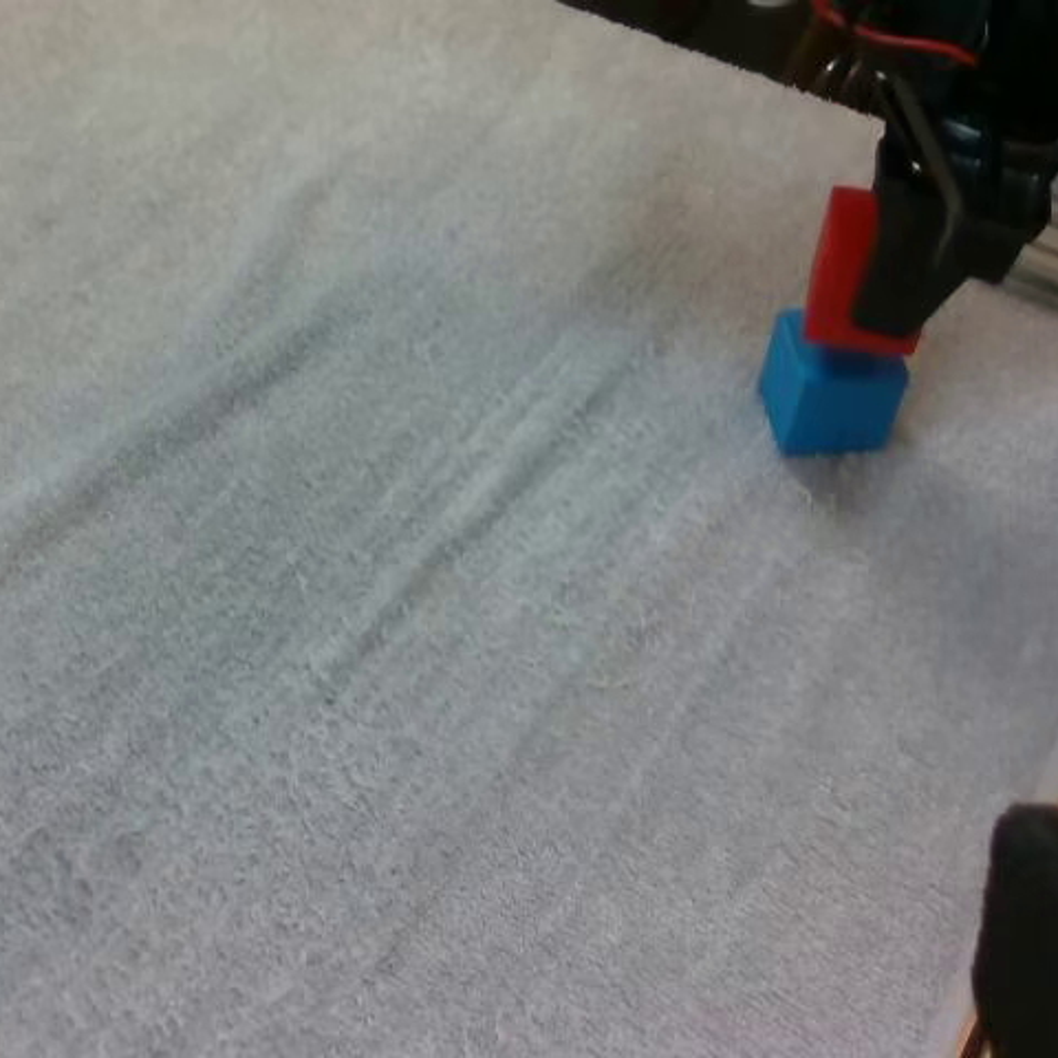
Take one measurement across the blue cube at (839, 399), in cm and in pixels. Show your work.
Real span ≈ 5.0 cm
Edge pixels: (763, 372), (894, 418)
Apparent span = √((894 - 763)² + (418 - 372)²) = 139 px
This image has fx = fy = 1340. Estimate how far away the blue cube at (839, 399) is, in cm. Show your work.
Depth = focal length · real span / apparent span = 1340 · 5.0 / 139 = 48.2 cm
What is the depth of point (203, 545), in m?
0.47
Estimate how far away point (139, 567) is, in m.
0.46
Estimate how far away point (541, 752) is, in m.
0.42
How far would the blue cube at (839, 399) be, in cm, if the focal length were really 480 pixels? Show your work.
Depth = focal length · real span / apparent span = 480 · 5.0 / 139 = 17.3 cm
